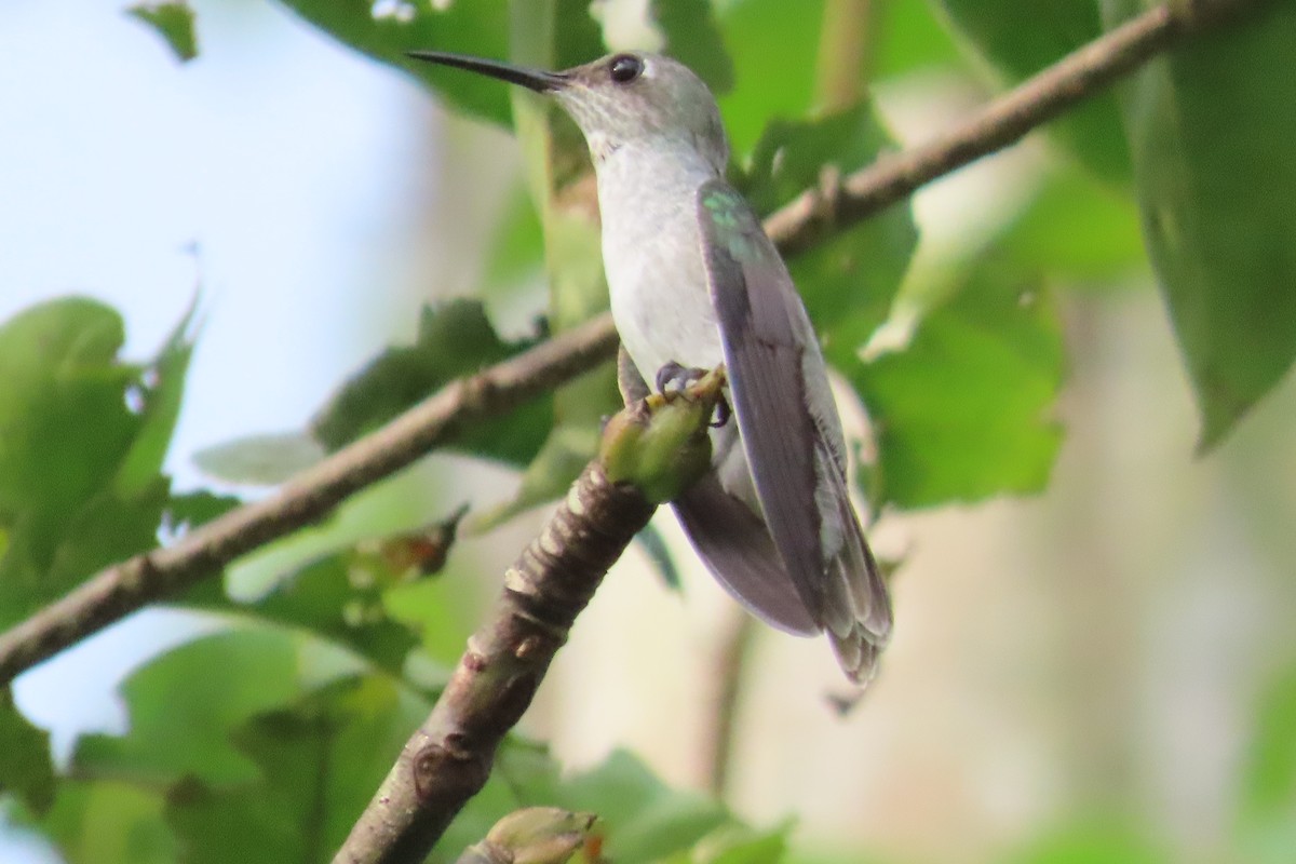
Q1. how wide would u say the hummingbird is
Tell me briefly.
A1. roughly 2.6 cm

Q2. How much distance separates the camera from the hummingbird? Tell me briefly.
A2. Approximately 31.7 cm.

